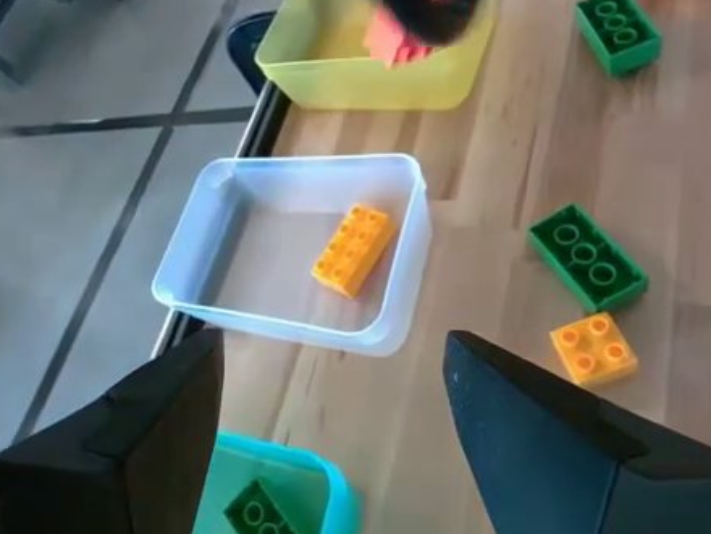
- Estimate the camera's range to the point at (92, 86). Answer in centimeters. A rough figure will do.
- The depth is 254 centimeters.
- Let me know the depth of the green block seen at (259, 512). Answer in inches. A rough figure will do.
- Looks like 13 inches.
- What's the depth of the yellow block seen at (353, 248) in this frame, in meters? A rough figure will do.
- It's about 0.38 meters away.
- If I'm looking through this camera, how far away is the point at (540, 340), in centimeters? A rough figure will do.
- 33 centimeters or so.
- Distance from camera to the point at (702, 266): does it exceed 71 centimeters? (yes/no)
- No
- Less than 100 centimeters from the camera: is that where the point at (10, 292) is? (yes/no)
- No
